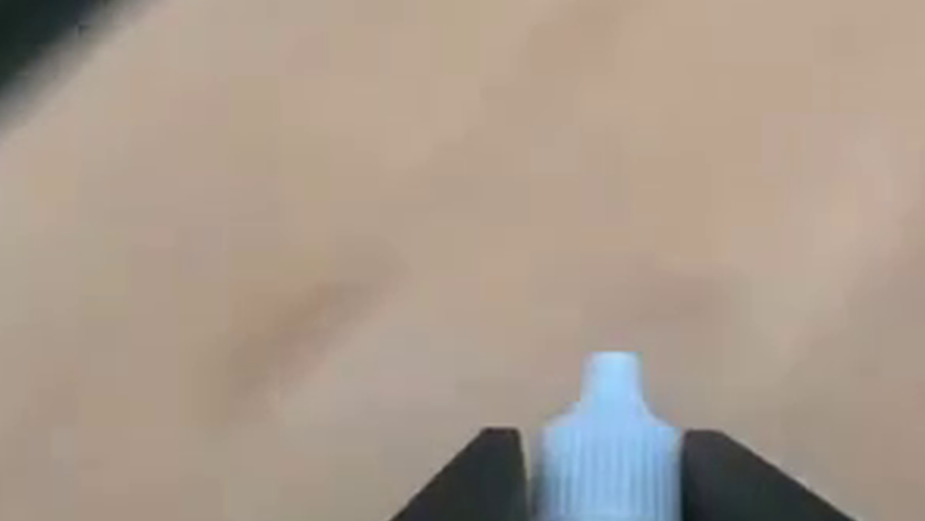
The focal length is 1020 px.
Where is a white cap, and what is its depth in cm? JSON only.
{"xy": [606, 453], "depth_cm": 9.4}
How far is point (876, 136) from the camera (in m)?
0.13
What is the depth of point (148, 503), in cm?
11.2
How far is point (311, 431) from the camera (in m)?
0.12
